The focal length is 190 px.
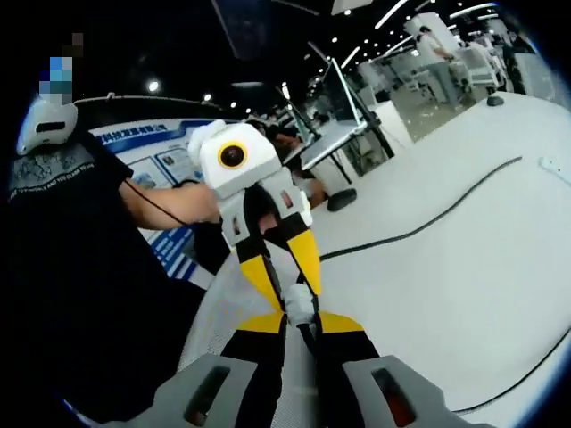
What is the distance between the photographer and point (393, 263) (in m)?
0.28

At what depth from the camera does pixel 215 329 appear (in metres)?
0.23

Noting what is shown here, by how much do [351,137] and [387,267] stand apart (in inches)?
16.81

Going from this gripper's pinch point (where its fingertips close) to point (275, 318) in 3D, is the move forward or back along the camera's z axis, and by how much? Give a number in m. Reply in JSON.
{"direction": "back", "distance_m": 0.032}

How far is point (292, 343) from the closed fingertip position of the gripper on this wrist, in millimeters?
203

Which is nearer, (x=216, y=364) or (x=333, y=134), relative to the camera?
(x=216, y=364)

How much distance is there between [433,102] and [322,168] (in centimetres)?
337.3

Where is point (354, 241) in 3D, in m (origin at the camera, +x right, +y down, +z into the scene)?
(0.131, 0.043, 0.392)

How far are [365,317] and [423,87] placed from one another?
4.72m

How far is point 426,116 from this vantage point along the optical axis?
234.7cm

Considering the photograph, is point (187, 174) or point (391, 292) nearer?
point (391, 292)

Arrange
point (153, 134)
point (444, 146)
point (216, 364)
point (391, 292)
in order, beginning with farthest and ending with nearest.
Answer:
point (153, 134) > point (444, 146) > point (391, 292) > point (216, 364)

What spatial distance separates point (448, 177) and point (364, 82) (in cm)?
534.6

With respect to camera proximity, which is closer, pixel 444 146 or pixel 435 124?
pixel 444 146

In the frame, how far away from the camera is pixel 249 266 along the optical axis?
0.15 m

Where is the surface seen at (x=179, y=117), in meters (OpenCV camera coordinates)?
(-1.710, -1.563, 2.133)

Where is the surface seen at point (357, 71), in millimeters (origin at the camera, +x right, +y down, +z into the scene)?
(1716, -4059, 3710)

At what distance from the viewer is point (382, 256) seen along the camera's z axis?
1.015 feet

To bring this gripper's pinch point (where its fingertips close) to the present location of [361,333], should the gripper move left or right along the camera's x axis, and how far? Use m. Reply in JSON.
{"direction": "right", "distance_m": 0.027}

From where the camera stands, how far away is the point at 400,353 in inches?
6.34

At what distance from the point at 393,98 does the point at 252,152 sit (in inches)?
222.92

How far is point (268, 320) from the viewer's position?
0.09 m

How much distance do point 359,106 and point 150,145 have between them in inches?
78.84

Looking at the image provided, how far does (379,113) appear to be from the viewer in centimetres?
147.5

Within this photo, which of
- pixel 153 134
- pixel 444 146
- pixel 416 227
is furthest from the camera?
pixel 153 134

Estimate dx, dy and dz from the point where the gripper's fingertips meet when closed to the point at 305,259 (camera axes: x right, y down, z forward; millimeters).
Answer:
(5, -31, 22)

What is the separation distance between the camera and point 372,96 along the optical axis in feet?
6.27
